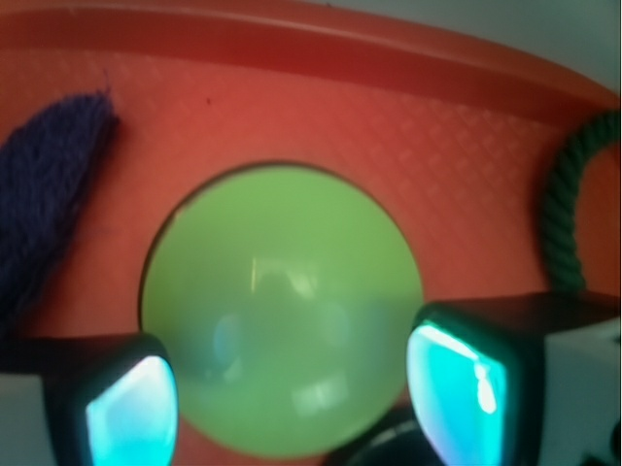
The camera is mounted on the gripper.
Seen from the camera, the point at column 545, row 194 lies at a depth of 11.5 centimeters.
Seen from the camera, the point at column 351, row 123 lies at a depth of 11.7 centimeters.
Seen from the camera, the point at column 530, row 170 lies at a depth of 12.3 centimeters.
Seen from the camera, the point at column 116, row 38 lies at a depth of 10.6 centimeters.
